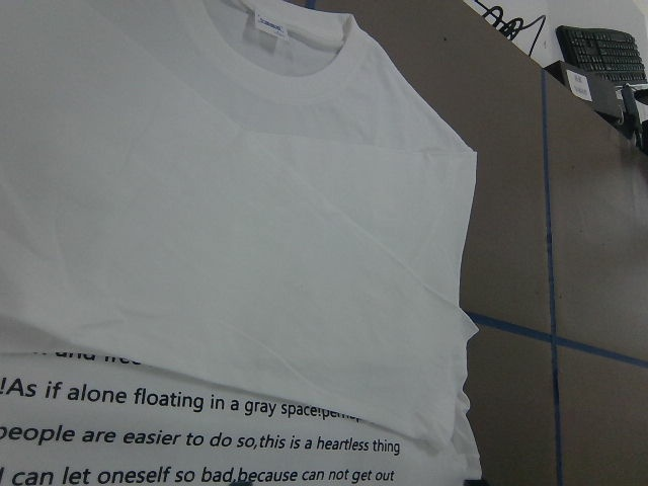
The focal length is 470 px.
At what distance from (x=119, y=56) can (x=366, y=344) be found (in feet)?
0.92

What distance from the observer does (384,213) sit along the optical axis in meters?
0.44

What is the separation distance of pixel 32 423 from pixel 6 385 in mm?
25

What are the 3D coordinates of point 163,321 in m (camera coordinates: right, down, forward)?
(-0.102, 0.048, 0.298)

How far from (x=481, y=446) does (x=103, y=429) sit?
352 mm

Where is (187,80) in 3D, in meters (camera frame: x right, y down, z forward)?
(-0.100, -0.121, 0.344)

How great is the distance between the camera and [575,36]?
1032 mm

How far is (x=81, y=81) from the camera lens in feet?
0.98

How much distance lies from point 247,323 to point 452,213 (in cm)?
26.4

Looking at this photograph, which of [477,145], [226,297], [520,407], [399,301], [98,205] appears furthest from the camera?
[477,145]

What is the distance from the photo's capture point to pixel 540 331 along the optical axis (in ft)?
1.84

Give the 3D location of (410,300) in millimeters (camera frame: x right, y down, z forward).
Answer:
(79, 50, 432)

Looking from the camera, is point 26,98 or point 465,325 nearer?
point 26,98

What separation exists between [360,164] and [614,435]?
1.694 feet

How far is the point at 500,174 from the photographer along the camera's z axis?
575mm

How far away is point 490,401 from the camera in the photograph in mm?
481

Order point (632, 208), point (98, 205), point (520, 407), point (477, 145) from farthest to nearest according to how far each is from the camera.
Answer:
point (632, 208) → point (477, 145) → point (520, 407) → point (98, 205)

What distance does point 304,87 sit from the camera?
410 millimetres

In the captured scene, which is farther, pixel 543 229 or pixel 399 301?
pixel 543 229

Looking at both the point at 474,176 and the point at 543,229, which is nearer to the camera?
the point at 474,176

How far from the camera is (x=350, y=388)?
1.222 ft

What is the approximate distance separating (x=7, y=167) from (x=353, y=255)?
9.93 inches

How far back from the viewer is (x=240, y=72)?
0.37m
